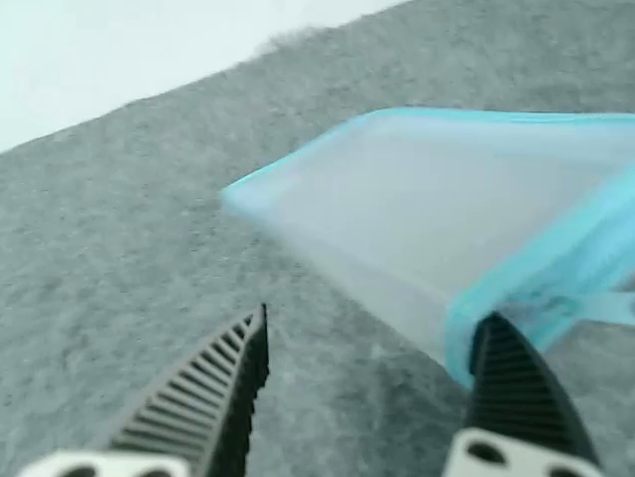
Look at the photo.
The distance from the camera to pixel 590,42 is 31.5 cm.
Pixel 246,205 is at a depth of 30.6 cm.
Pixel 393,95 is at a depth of 33.6 cm.
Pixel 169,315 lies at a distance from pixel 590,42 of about 33.5 cm.
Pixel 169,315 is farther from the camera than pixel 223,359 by 16.7 cm.
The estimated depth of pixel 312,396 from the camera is 21.8 cm.
